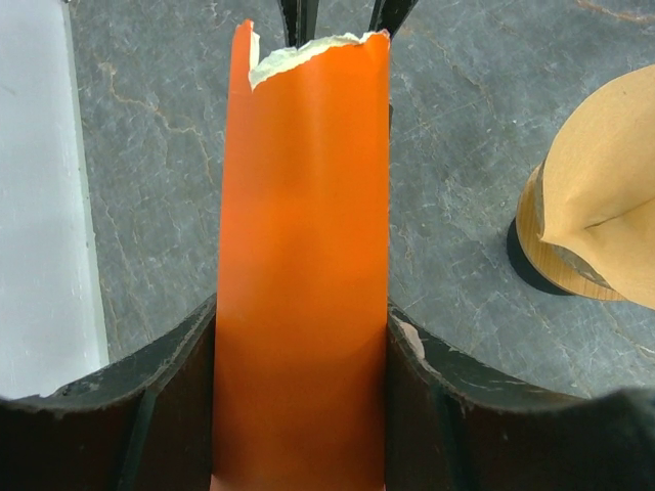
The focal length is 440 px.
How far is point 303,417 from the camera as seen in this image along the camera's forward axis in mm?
95

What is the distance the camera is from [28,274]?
483 mm

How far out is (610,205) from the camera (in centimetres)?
26.4

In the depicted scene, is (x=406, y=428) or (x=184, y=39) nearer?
(x=406, y=428)

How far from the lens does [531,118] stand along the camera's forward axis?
16.72 inches

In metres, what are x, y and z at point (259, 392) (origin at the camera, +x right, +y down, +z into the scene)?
(-0.015, 0.033, 0.098)

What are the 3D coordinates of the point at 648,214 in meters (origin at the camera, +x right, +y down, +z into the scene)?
(0.174, -0.017, 0.250)

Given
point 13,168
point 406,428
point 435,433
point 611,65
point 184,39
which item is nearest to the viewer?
point 435,433

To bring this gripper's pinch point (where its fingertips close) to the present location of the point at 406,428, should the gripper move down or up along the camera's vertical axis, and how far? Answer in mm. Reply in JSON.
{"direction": "down", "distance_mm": 19}

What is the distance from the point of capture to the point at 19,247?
482 mm

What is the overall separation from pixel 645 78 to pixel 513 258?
221mm

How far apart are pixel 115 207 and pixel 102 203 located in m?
0.022

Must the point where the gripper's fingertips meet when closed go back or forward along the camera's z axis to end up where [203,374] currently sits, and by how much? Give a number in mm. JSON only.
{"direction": "back", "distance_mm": 45}

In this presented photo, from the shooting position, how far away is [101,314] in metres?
0.538

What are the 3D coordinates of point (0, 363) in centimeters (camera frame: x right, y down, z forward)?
(-33.5, 12.1, 43.0)

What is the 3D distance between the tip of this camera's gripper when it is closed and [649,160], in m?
0.209

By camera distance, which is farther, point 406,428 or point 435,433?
point 406,428

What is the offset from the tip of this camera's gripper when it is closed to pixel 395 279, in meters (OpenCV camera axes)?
(0.077, 0.015, 0.294)

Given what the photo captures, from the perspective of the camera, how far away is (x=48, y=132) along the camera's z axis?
0.557 m

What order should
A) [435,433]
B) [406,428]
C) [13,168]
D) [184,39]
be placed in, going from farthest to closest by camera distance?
[184,39]
[13,168]
[406,428]
[435,433]

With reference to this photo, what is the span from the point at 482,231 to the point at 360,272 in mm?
354

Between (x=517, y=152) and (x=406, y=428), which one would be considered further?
(x=517, y=152)

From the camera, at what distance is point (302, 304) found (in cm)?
9.5

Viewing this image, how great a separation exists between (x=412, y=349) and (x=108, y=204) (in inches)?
21.85

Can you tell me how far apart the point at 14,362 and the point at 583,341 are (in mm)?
555

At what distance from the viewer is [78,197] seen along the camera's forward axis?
0.567 m

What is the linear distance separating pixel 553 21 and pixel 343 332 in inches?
17.95
